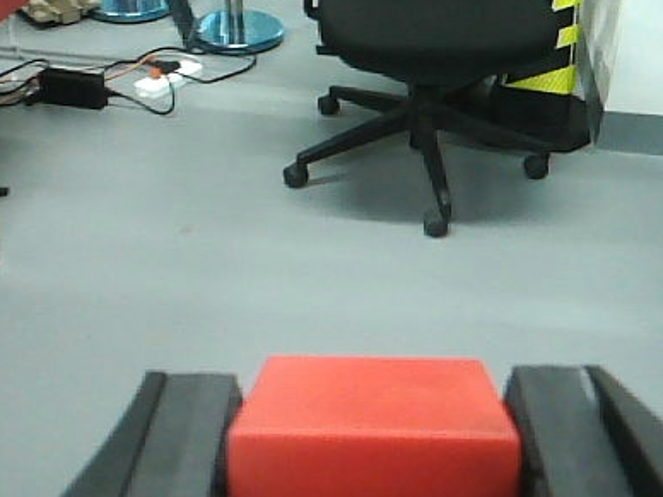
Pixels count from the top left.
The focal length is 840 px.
i need the depth for the magnetic block near (375,496)
In this image, the depth of the magnetic block near (375,496) is roughly 0.10 metres.
Compare the depth of point (626,70) and point (294,70). Which is farther?
Of point (626,70) and point (294,70), the one farther from the camera is point (294,70).
Tell me the distance from the camera to point (69,94).
The camera is separated from point (69,94) by 2.34 metres.
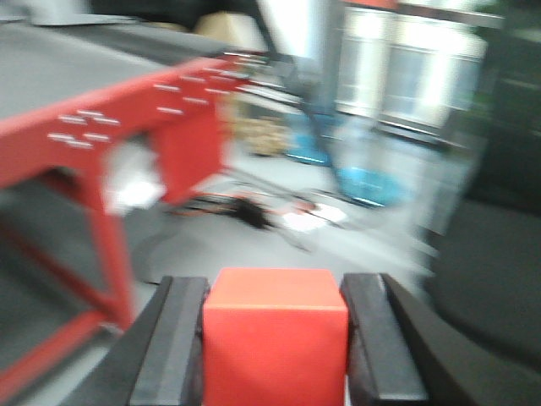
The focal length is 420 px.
i need the depth for the magnetic block near (275,312)
In this image, the depth of the magnetic block near (275,312) is roughly 0.10 metres.
Compare the depth of point (368,262) and point (194,368). Which is farther?
Of point (368,262) and point (194,368), the one farther from the camera is point (368,262).
Tell me the distance from the camera to point (311,359).
The camera is separated from point (311,359) by 0.10 metres.
